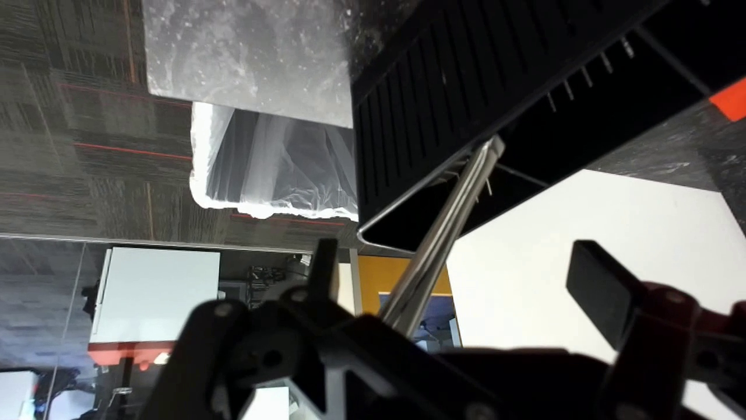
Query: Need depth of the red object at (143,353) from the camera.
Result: 88.6 inches
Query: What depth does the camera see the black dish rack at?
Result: 8.8 inches
